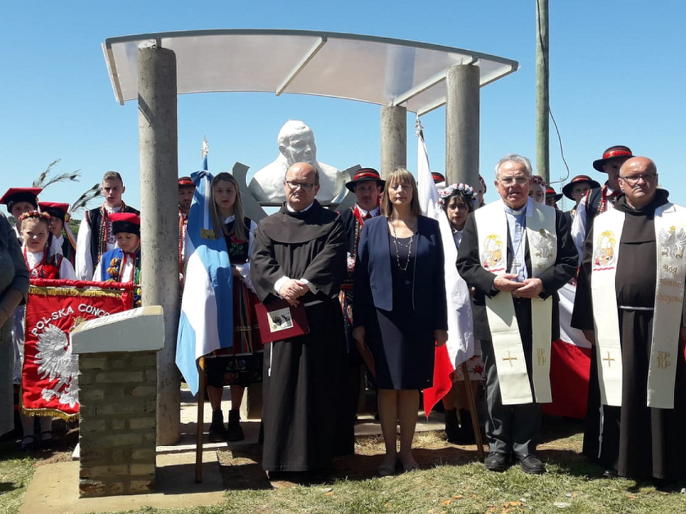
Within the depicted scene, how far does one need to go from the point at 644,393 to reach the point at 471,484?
1.19 meters

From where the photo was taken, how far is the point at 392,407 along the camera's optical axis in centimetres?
496

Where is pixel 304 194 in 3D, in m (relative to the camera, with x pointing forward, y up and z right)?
(4.90, 0.41, -0.25)

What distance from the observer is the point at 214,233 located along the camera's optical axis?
5488 millimetres

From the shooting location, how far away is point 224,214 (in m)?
5.61

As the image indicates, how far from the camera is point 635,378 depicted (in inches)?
180

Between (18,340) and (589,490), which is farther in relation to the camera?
(18,340)

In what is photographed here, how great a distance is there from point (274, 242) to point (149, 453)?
1.54 meters

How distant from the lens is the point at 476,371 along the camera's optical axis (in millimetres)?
5806

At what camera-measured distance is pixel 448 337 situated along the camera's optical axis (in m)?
5.25

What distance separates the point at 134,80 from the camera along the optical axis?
6.53 metres

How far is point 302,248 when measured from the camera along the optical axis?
4862 millimetres

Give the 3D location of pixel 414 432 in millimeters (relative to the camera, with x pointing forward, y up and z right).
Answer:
(5314, -1245, 507)

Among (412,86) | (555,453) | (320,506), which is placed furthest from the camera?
(412,86)

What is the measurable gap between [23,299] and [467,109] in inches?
169

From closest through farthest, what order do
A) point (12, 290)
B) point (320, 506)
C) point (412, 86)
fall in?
1. point (12, 290)
2. point (320, 506)
3. point (412, 86)

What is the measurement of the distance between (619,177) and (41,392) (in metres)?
4.35

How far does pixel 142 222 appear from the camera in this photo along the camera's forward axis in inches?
216

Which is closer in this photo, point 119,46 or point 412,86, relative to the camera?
point 119,46

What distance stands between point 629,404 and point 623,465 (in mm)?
368

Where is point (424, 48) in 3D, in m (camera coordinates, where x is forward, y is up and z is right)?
(6.75, 1.87, 0.73)

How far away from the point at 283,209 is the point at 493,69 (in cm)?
302

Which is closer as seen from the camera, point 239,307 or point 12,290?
point 12,290
